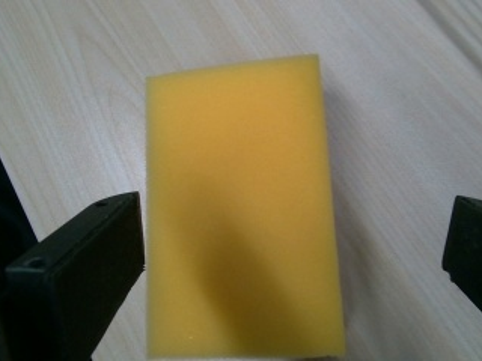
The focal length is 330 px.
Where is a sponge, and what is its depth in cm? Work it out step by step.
Pixel: (243, 218)
Opposite edges: (148, 208), (332, 206)
Apparent size = √((332 - 148)² + (208 - 206)²) = 184 px
Physical size ≈ 6.6 cm
Distance = focal length · physical size / apparent size = 330 · 6.6 / 184 = 11.8 cm
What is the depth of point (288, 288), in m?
0.109
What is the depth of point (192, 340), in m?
0.111
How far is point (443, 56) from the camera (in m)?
0.146
